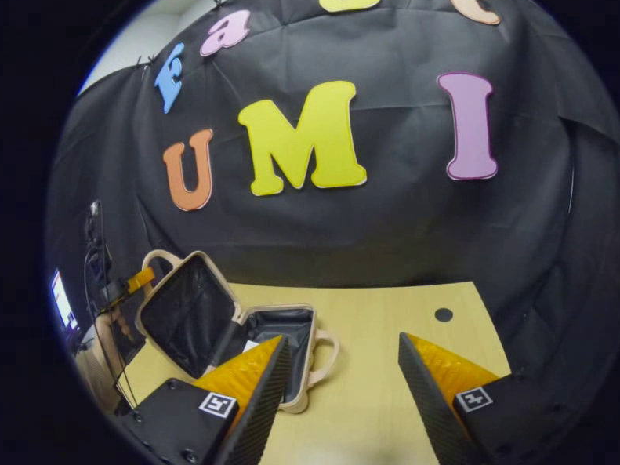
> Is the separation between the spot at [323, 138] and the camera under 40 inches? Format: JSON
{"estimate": true}
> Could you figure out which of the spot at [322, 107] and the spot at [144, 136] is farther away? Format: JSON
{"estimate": "spot at [144, 136]"}
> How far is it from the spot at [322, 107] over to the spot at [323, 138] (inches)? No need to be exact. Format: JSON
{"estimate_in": 4}
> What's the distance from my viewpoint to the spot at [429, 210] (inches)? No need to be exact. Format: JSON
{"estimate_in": 26}
